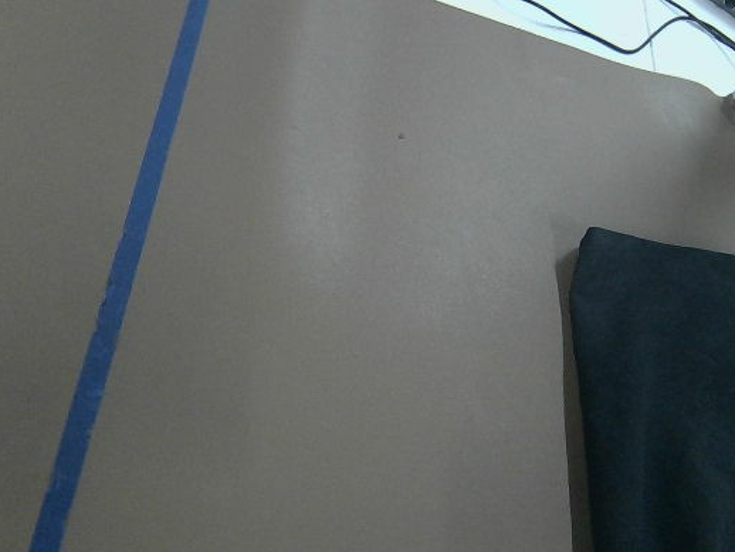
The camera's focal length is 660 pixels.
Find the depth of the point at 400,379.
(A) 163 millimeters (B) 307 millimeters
(B) 307 millimeters
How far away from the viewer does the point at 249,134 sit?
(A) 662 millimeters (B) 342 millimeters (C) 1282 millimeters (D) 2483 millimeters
(B) 342 millimeters
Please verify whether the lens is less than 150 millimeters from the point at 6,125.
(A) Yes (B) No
(B) No
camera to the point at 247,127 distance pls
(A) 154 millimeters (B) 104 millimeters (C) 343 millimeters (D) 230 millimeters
(C) 343 millimeters
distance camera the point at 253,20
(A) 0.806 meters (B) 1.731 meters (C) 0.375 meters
(C) 0.375 meters
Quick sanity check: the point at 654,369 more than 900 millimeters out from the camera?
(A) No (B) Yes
(A) No
